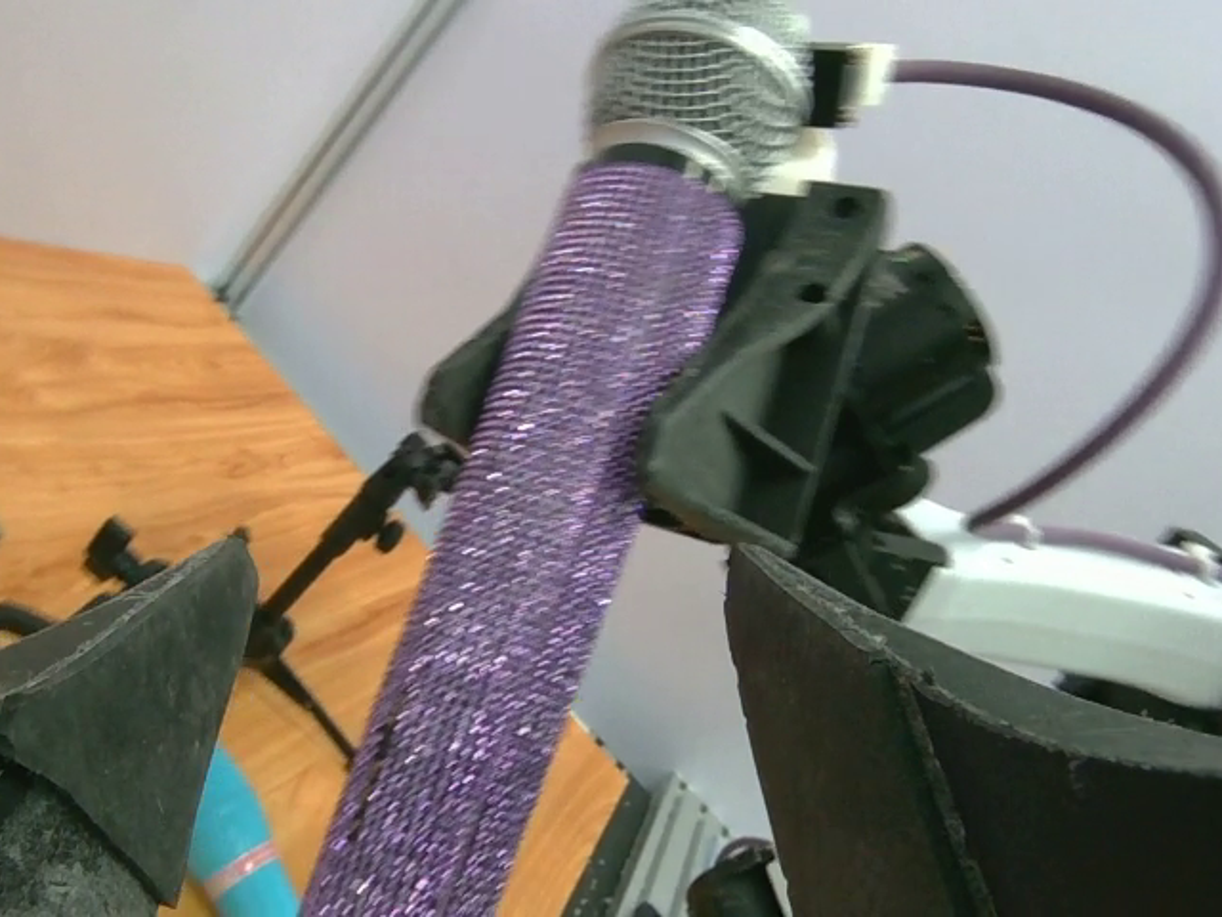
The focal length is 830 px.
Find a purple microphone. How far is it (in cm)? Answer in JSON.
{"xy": [701, 90], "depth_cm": 17.8}
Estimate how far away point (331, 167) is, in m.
0.90
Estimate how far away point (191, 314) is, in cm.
84.0
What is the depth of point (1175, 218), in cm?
62.8
